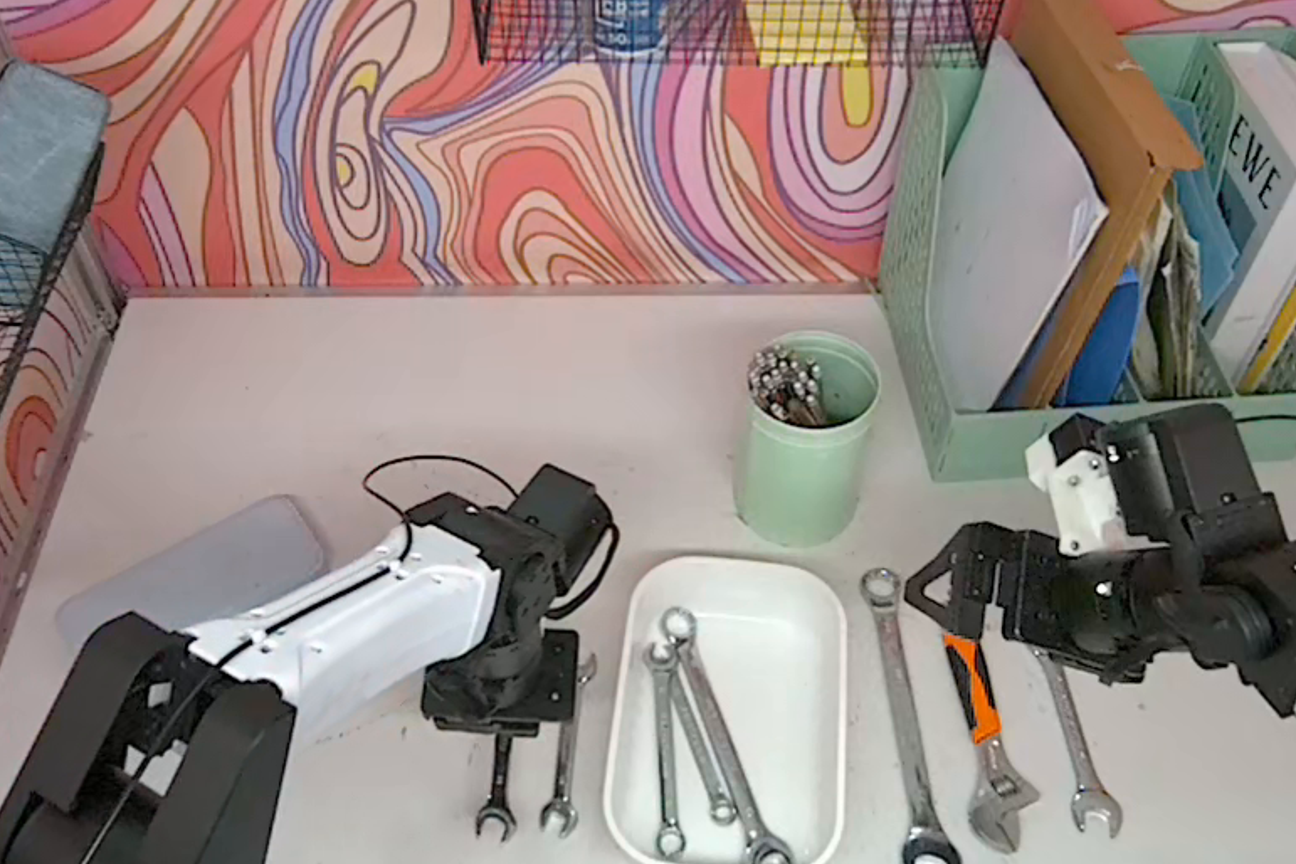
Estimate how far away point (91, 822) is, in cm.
48.7
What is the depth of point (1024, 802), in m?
0.900
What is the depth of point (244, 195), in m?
1.175
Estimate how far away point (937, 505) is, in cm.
105.9
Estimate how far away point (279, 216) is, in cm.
119.4
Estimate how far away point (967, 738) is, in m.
0.930
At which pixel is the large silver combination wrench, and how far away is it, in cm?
(927, 844), 87.5 cm
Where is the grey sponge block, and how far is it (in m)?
(34, 145), 0.823 m
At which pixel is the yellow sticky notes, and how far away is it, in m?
(827, 27), 0.931 m
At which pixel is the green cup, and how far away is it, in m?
(800, 479), 0.984 m
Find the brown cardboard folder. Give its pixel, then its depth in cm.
(1127, 143), 85.9 cm
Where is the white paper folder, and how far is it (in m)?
(1022, 173), 0.974 m
